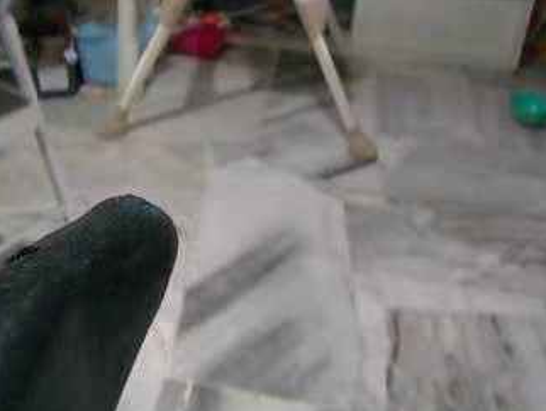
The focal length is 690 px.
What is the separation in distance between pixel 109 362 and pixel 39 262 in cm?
1.7

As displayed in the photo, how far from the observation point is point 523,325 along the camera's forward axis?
4.080ft

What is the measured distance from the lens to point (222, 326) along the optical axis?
1.213 metres

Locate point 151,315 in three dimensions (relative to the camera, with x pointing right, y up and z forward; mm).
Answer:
(-19, -17, 108)

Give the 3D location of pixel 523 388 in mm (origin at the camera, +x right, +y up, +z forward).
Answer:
(415, -302, 1120)

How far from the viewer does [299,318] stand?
48.72 inches

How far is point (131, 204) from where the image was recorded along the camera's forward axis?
10.2 cm

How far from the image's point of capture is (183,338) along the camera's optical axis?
46.69 inches

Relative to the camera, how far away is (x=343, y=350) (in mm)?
1178

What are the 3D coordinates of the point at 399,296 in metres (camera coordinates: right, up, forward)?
(0.240, -0.172, 1.297)

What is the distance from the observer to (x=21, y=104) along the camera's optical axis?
3.354 ft

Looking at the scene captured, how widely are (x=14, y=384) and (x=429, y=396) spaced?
3.651 feet

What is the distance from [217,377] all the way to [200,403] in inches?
2.24

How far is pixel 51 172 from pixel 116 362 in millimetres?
1089

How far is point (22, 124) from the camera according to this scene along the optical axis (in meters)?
1.019

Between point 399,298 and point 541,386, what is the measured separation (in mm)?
296

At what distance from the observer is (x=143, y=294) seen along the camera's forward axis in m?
0.097
